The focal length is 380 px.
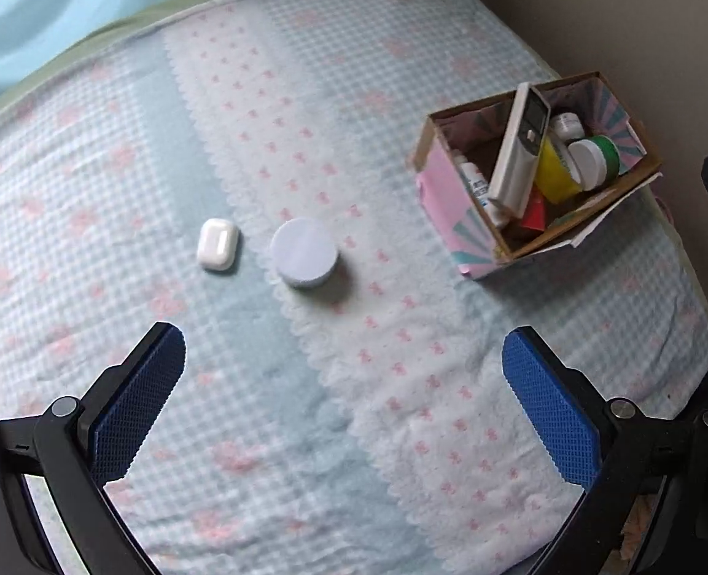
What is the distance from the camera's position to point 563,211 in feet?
1.486

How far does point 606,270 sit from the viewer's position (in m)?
0.436

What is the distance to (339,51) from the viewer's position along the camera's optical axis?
48.7 cm

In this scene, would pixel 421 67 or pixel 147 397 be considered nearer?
pixel 147 397

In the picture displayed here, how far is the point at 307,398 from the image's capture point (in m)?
0.390

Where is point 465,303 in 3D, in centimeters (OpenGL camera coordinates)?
(12.6, -2.1, -42.2)

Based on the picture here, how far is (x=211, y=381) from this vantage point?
38.3 centimetres

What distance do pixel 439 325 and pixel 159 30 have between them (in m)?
0.630

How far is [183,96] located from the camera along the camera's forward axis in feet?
1.482

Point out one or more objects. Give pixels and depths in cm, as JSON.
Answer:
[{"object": "cardboard box", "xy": [474, 249], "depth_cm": 39.0}, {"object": "soft checked bedspread", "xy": [284, 428], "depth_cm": 37.9}, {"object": "squat round jar", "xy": [303, 252], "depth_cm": 38.4}, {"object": "glossy white earbud case", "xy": [218, 245], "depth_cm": 40.0}]

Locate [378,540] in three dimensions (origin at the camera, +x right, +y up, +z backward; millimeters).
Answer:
(28, -284, -350)

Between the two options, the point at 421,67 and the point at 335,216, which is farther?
the point at 421,67

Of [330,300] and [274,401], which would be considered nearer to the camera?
[274,401]

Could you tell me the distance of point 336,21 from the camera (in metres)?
0.502

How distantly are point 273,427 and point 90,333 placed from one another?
244mm

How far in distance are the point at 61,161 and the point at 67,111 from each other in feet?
0.326

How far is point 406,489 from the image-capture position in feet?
1.204

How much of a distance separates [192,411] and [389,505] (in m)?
0.232
